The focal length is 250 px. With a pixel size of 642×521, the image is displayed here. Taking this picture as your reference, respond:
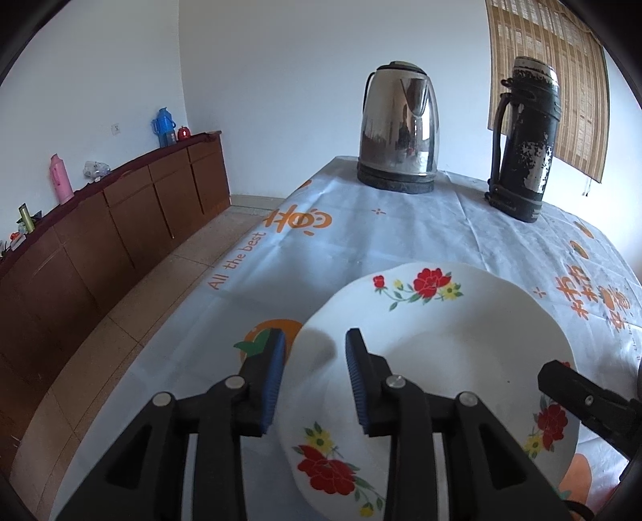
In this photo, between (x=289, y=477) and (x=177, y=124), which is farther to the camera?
(x=177, y=124)

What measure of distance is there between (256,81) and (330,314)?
208.3cm

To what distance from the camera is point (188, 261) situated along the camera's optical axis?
165.9 centimetres

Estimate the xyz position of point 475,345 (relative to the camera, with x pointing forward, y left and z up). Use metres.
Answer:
(0.141, -0.114, -0.050)

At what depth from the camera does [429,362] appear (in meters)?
0.142

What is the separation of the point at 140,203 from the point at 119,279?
0.554 meters

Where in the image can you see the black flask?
[526, 140]

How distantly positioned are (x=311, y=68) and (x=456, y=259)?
5.846 ft

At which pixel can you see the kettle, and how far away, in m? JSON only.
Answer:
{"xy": [399, 131], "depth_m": 0.352}

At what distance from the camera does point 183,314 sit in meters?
0.198

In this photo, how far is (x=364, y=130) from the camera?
0.392 metres

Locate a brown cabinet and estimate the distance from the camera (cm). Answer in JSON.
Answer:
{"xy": [120, 224], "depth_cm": 123.4}

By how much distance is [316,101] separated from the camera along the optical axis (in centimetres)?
145.3

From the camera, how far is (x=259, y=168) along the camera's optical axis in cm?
198.9

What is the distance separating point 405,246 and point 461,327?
137mm

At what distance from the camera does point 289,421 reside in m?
0.093

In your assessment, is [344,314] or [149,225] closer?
[344,314]

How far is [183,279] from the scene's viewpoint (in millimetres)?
1517

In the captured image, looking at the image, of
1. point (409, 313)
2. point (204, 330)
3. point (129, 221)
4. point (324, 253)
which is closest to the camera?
point (409, 313)

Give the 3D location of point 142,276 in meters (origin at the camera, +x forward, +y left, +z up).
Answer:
(1.511, 1.282, -0.016)

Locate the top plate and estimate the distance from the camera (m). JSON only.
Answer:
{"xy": [440, 333], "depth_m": 0.152}
